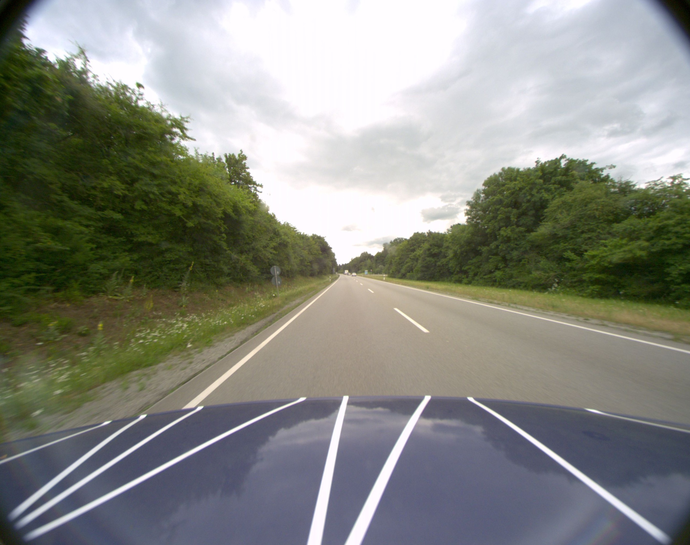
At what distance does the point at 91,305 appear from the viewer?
7209 millimetres

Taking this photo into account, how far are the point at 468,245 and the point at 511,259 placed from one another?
9544 mm

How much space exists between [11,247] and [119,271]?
10.2ft

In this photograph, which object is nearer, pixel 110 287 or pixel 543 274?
pixel 110 287

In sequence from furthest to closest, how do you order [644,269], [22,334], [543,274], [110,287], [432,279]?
[432,279]
[543,274]
[644,269]
[110,287]
[22,334]

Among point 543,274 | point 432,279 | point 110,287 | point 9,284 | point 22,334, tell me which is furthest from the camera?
point 432,279

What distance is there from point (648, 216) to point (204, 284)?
98.0ft

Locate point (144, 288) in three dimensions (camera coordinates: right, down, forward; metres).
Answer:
(-8.31, 0.54, 9.97)

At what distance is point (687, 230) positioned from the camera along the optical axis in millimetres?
10754

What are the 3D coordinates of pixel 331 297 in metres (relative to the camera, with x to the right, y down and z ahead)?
(-0.96, 1.49, 16.20)

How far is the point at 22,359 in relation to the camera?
4917mm

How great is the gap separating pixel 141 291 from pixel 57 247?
139 inches

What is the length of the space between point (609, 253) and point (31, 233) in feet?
82.2

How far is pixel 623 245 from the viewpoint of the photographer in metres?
14.4

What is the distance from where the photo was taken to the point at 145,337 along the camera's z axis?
7.28 m

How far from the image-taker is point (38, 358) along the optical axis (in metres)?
5.05

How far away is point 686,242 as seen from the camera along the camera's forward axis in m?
10.7

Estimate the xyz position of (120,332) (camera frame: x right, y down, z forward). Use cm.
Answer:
(-639, 163, 686)

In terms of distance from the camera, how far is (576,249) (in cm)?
1853

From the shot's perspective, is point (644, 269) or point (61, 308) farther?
point (644, 269)

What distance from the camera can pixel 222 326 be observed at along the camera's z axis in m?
7.91

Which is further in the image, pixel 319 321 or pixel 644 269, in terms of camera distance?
pixel 644 269

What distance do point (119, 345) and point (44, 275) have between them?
2.53 meters
